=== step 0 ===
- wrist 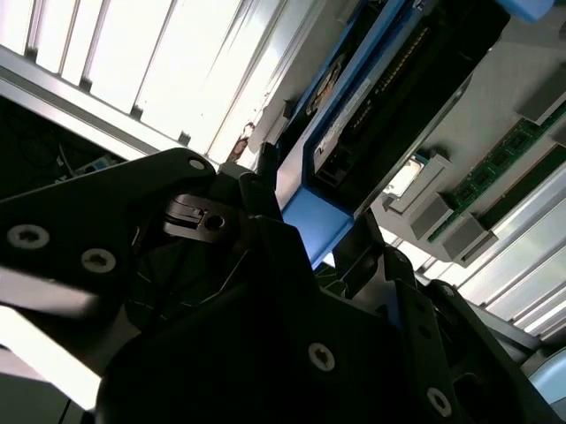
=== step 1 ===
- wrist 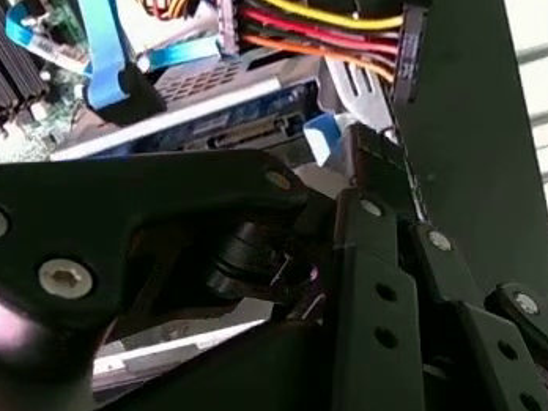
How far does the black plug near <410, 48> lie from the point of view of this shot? 148 millimetres
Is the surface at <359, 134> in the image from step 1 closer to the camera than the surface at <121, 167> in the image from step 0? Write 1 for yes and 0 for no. 0
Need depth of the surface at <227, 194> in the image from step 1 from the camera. 105 millimetres
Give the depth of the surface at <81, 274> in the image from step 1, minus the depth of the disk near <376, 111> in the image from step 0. -27 millimetres
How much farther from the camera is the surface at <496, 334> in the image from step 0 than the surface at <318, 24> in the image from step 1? 205 millimetres
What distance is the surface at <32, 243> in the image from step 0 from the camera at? 62 millimetres
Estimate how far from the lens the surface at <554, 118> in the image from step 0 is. 217 millimetres
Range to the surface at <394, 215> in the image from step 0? 276 millimetres
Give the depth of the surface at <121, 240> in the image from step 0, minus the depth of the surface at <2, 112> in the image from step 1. -281 millimetres
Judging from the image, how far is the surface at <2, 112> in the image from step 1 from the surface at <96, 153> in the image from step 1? 161 millimetres
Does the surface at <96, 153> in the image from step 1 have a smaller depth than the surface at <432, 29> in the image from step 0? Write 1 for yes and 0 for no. 0
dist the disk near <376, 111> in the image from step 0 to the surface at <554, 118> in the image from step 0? 186 millimetres
